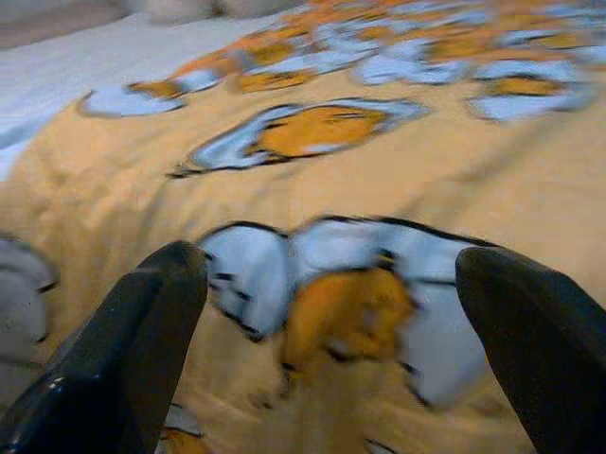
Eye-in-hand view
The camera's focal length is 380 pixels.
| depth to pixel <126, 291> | 7 cm |
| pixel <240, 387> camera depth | 38 cm |
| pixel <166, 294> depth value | 7 cm |
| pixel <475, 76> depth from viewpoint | 54 cm |
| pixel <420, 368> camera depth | 33 cm |
